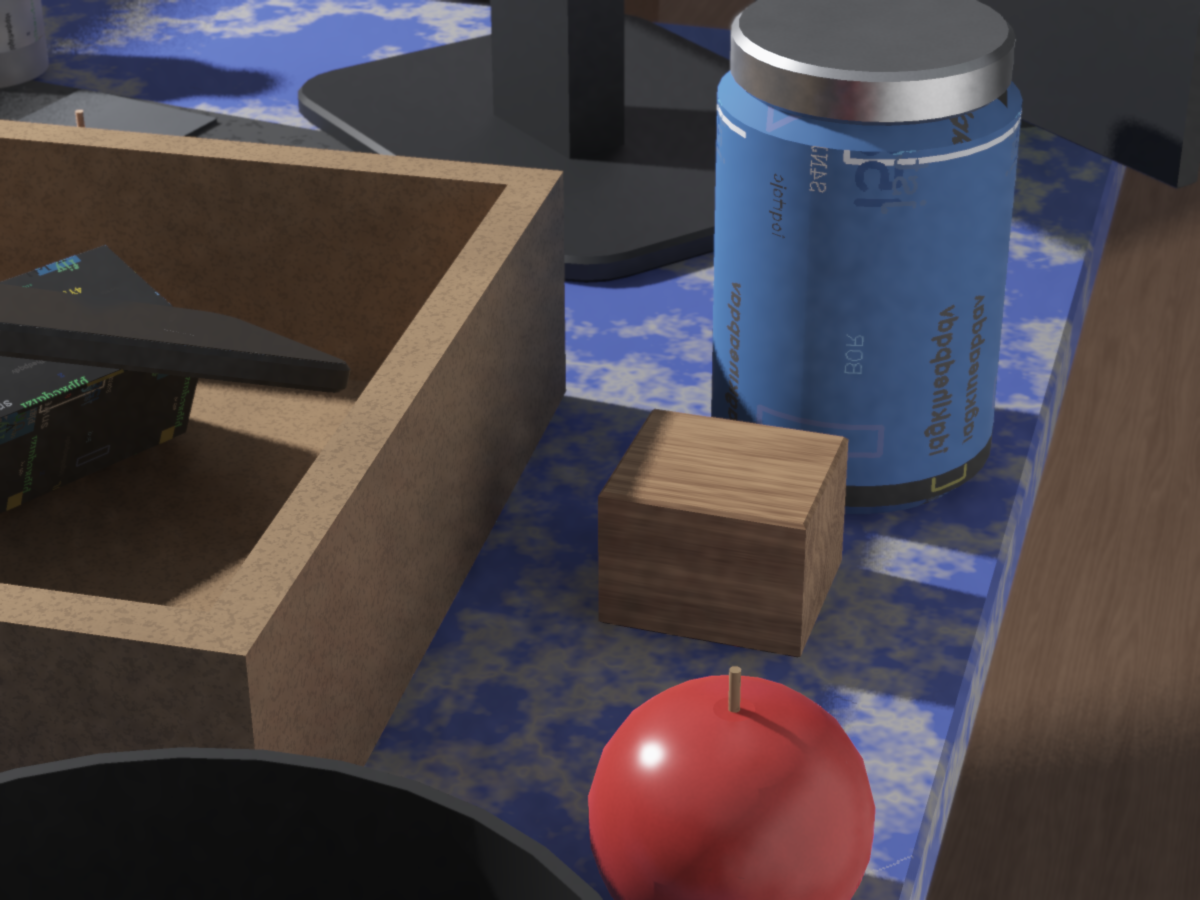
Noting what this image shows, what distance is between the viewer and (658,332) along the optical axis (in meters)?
0.768

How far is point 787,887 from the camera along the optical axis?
1.559ft

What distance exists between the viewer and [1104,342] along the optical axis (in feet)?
7.442

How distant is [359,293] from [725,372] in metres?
0.123

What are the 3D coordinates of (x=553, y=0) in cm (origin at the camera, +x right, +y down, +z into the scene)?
(-1.7, -16.5, 84.9)

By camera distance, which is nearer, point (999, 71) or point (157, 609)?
point (157, 609)

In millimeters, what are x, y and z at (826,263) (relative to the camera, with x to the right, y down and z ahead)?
(61, -50, 623)

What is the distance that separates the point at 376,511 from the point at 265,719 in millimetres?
75

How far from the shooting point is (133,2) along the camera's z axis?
106.2 cm

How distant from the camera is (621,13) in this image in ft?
2.813

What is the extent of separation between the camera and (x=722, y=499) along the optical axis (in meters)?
0.595

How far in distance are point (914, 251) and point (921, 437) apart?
59mm

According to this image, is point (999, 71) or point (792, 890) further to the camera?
point (999, 71)

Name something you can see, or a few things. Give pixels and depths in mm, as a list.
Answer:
- monitor (667, 117): 908 mm

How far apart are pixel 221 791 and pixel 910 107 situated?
0.282 meters

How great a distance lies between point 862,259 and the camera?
0.620 m

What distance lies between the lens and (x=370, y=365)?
28.60 inches

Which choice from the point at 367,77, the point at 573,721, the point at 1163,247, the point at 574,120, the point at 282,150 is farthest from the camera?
the point at 1163,247
